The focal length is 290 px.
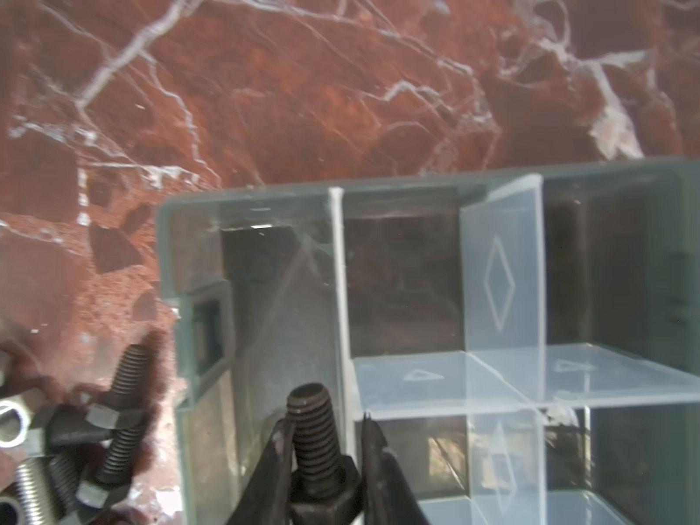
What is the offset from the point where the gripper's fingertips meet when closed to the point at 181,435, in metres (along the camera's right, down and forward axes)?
(-0.052, 0.009, 0.010)

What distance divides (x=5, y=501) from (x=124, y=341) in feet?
0.309

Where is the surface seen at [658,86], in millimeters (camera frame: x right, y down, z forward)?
(156, -84, 168)

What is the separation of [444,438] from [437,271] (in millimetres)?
83

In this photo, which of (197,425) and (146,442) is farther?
(146,442)

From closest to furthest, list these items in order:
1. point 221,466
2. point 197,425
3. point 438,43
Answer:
point 197,425, point 221,466, point 438,43

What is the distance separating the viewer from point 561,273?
0.534 ft

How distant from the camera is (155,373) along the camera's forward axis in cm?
15.0

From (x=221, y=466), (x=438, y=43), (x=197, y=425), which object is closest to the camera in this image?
(x=197, y=425)

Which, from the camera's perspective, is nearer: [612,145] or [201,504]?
[201,504]

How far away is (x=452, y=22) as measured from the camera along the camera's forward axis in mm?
158

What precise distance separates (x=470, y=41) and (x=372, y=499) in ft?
0.620

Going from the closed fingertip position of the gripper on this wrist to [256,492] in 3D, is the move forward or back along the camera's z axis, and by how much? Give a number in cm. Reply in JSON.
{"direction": "back", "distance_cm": 3.0}

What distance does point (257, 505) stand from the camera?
0.197 ft

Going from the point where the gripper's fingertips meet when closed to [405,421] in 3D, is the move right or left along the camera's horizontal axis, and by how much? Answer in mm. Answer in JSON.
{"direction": "right", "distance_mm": 38}

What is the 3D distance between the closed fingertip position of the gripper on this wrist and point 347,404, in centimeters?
1.2

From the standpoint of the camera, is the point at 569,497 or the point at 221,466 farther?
the point at 569,497

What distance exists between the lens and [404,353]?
0.517 ft

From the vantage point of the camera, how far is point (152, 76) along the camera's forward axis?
5.71 inches

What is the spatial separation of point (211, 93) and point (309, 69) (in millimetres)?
52

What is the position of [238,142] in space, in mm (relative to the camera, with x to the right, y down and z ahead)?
(-58, -58, 150)

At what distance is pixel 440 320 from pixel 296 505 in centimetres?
10.5

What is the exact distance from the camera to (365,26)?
0.505ft

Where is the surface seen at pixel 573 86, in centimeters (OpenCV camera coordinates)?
(11.4, -8.5, 16.4)

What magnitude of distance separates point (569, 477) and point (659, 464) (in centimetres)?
4.6

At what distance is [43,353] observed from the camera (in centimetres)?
14.4

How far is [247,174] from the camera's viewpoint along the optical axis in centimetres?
15.0
